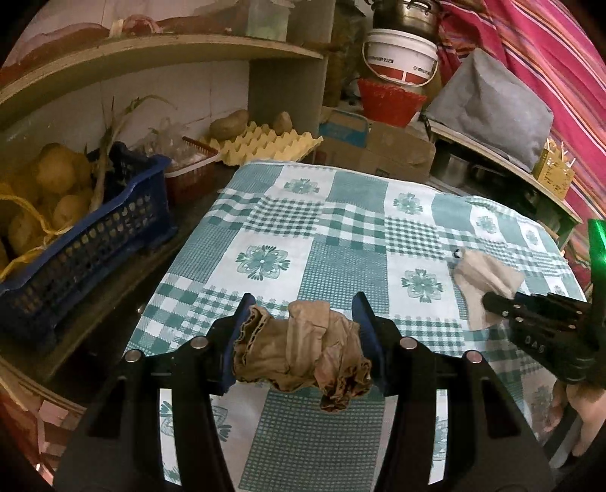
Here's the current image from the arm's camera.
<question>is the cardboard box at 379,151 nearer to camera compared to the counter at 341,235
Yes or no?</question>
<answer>no</answer>
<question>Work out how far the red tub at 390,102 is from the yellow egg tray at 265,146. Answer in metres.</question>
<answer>0.400 m</answer>
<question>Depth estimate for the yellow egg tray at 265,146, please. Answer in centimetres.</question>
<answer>56.0 cm</answer>
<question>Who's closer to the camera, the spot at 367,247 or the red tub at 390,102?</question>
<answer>the spot at 367,247</answer>
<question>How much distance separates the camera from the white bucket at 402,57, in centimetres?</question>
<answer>60.5 cm</answer>
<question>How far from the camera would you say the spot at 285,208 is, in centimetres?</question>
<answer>28.2 cm</answer>
